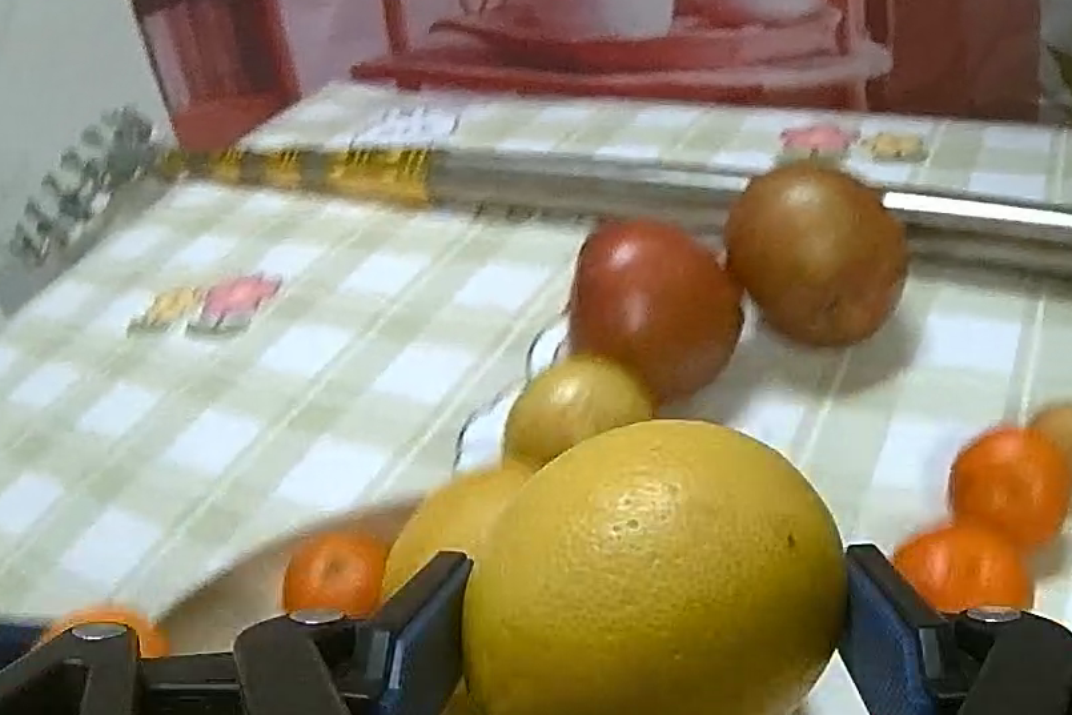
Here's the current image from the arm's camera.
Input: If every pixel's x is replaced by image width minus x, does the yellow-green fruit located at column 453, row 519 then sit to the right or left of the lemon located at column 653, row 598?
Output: right
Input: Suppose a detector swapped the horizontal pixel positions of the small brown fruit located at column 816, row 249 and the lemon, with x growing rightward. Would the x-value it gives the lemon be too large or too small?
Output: too large
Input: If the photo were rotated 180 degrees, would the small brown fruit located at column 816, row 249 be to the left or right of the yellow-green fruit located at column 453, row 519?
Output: left
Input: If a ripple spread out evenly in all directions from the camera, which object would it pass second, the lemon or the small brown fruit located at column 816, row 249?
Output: the small brown fruit
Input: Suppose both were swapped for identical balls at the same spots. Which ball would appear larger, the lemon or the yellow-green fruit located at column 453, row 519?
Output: the lemon
